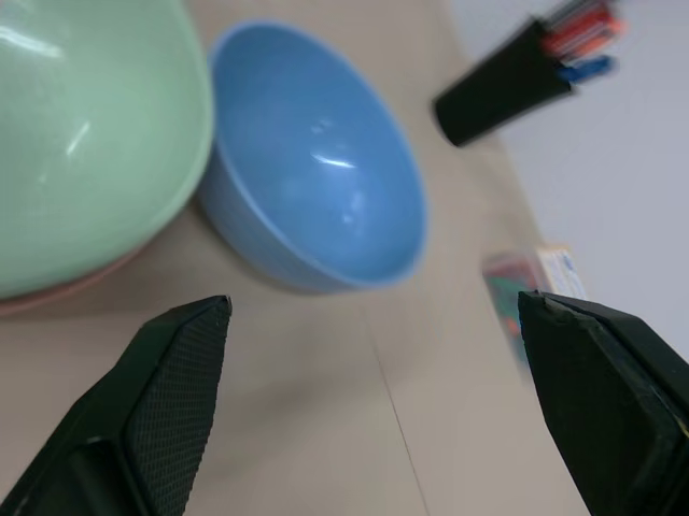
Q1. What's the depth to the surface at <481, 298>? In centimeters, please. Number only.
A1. 42.9

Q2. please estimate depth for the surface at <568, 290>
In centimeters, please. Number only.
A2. 41.2

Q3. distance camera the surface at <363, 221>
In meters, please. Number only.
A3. 0.279

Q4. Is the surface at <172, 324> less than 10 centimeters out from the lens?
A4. yep

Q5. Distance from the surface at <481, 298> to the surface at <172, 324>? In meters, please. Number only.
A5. 0.395

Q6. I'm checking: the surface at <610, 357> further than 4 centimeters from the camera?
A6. yep

